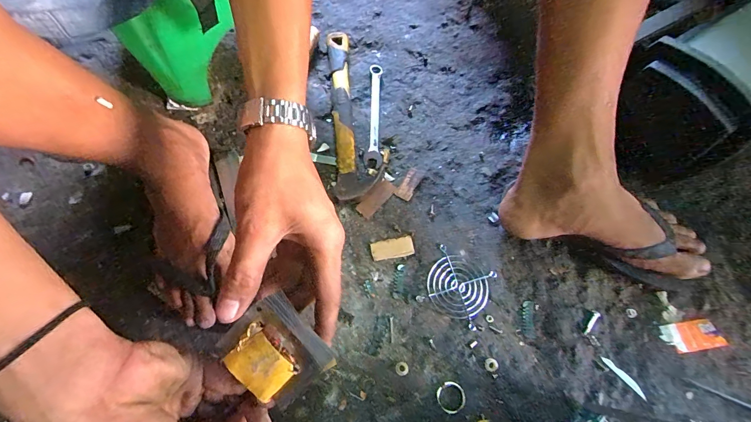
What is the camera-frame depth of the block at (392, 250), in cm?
43.2
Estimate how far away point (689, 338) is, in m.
0.40
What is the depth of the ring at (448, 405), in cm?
38.8
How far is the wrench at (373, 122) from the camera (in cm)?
50.2
